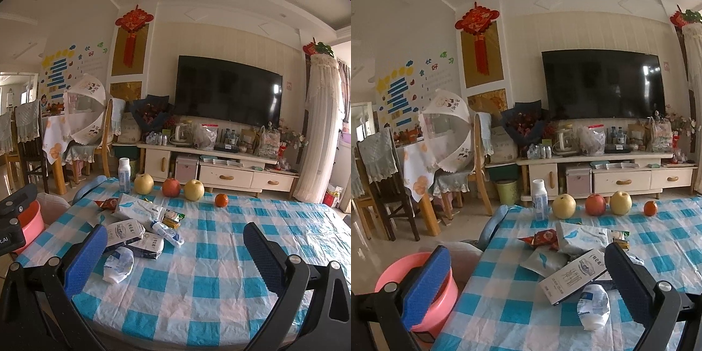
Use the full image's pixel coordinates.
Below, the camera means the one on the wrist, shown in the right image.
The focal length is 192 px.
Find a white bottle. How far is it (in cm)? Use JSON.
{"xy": [539, 198], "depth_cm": 61.2}
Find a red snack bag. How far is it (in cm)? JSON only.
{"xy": [542, 238], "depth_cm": 47.2}
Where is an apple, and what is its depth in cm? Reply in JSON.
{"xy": [595, 204], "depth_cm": 60.2}
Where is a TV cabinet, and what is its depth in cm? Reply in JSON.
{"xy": [607, 172], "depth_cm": 152.0}
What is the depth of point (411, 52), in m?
1.607
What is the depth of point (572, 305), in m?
0.313
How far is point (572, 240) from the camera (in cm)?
41.1
